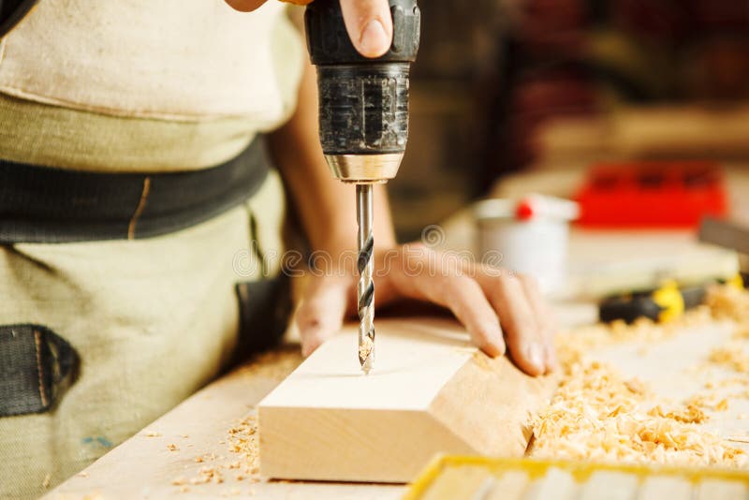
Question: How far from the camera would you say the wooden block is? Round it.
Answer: 58cm.

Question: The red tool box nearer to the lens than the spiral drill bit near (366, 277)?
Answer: No.

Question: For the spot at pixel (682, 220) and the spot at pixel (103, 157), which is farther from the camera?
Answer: The spot at pixel (682, 220).

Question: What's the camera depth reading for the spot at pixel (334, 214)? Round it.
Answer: 88cm.

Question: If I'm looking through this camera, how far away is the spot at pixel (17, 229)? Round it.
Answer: 69cm.

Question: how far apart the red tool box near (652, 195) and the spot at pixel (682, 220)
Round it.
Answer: 4cm.

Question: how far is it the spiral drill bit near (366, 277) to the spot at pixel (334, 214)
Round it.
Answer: 25cm.

